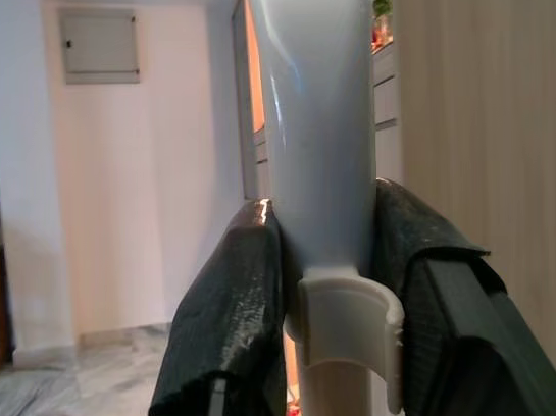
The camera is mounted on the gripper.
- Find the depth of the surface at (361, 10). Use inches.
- Roughly 2.8 inches
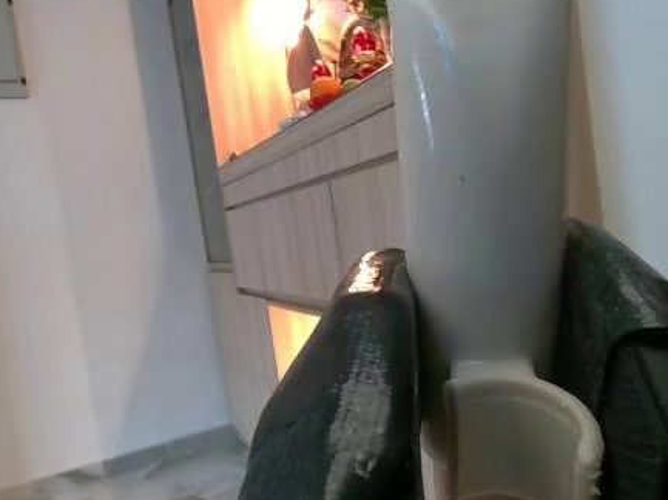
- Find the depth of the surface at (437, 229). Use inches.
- Roughly 3.0 inches
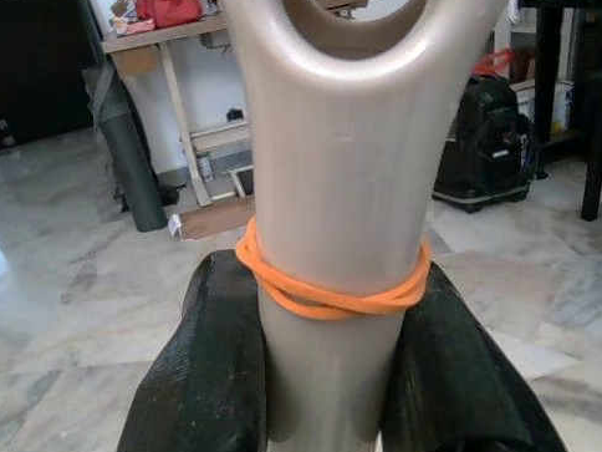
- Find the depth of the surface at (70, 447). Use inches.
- Roughly 42.1 inches
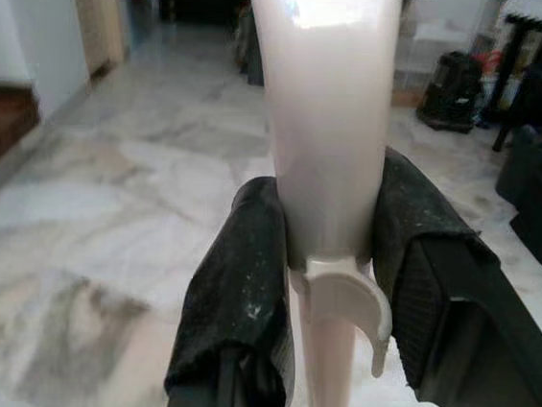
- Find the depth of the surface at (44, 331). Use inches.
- Roughly 37.7 inches
